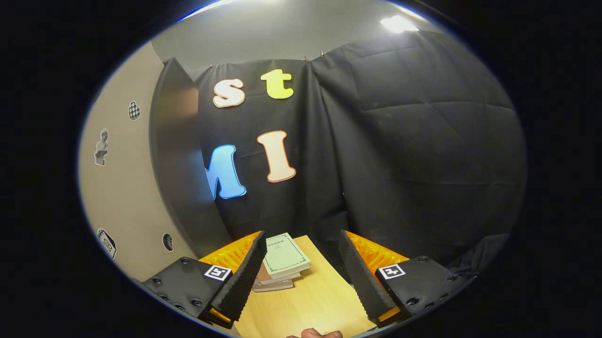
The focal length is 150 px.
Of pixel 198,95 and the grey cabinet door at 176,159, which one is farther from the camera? pixel 198,95
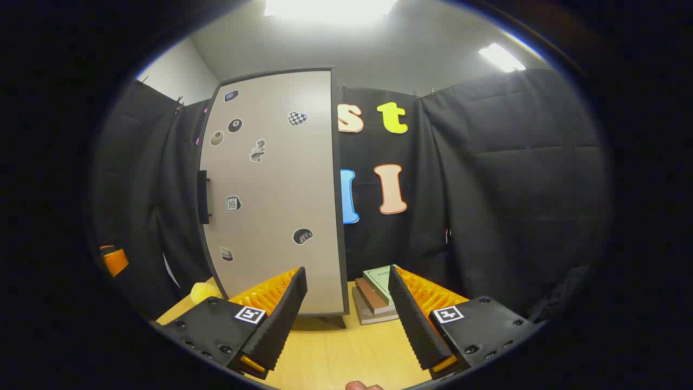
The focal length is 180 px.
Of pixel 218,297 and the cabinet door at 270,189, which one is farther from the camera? pixel 218,297
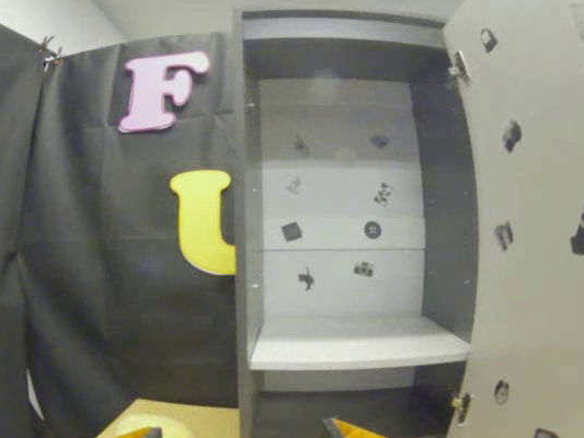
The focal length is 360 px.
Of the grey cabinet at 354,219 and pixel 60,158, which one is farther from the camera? pixel 60,158
